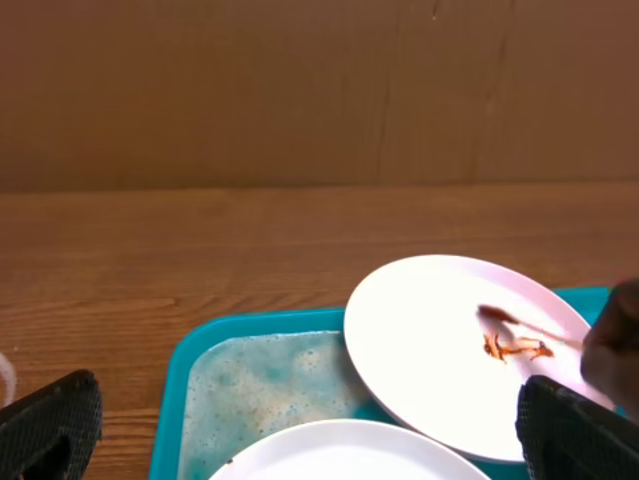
In this picture, the white plate located at [446, 388] is left of the gripper or right?
=> Right
Going 22 cm along the direction the fingers point: short of the white plate located at [446, 388] still? Return a boolean.
=> False
The distance from the gripper fingertips to the teal tray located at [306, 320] is what?
=> About 25.4 cm
